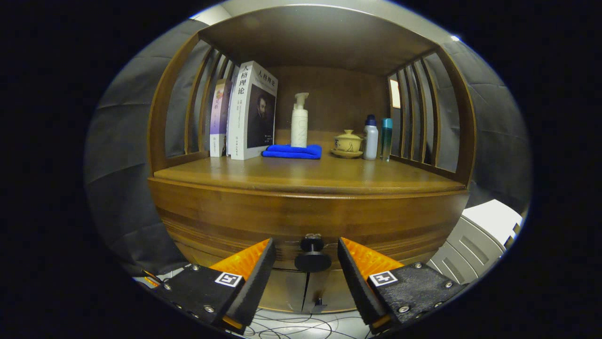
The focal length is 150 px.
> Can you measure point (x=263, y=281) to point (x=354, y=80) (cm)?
Approximately 61.1 cm.
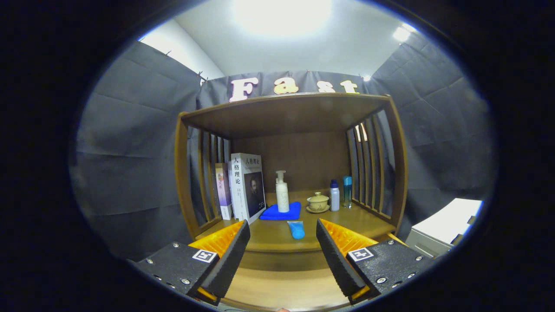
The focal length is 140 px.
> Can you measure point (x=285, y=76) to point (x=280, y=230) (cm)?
Approximately 144.1 cm.
